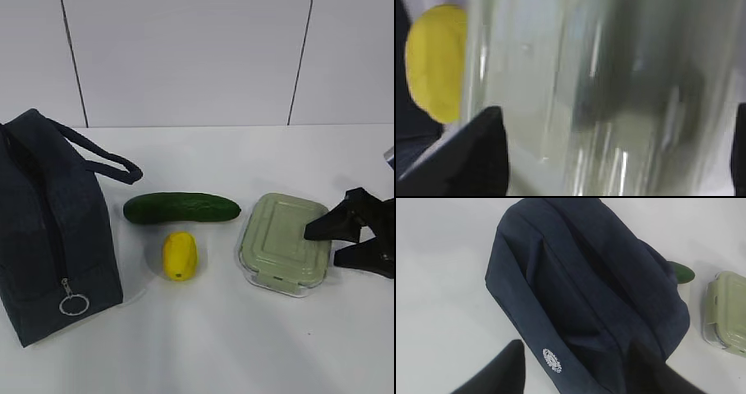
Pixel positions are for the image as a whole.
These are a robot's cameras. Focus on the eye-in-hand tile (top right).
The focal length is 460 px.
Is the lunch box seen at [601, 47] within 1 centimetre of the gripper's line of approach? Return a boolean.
false
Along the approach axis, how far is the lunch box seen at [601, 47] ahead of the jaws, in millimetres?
10
